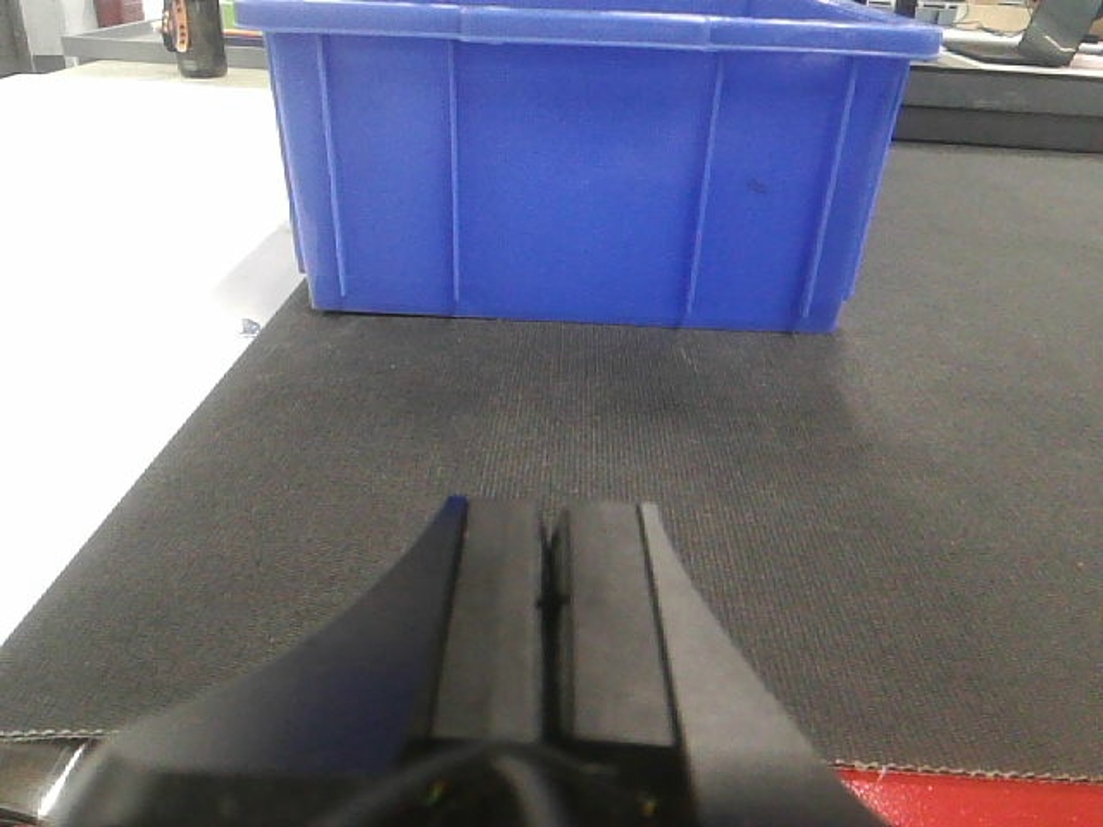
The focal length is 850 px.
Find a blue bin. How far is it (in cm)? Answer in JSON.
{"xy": [579, 164], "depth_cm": 45.3}
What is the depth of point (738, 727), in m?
0.074
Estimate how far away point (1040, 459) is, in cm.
38.7
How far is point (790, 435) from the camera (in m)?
0.398
